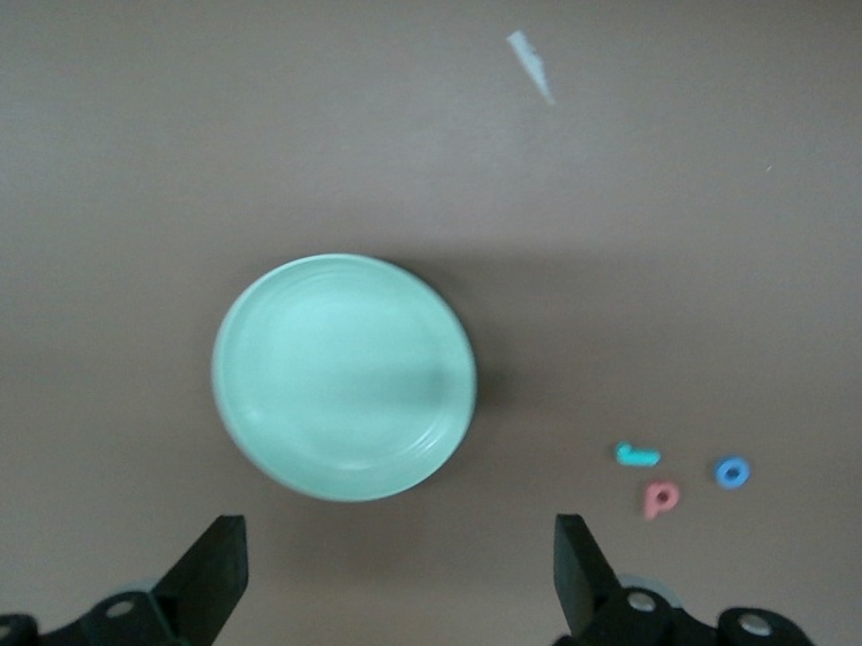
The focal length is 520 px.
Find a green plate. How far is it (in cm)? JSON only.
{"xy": [345, 366], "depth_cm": 41.6}
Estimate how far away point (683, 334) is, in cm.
39.8
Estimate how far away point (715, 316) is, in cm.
39.4
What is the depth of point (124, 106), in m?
0.378
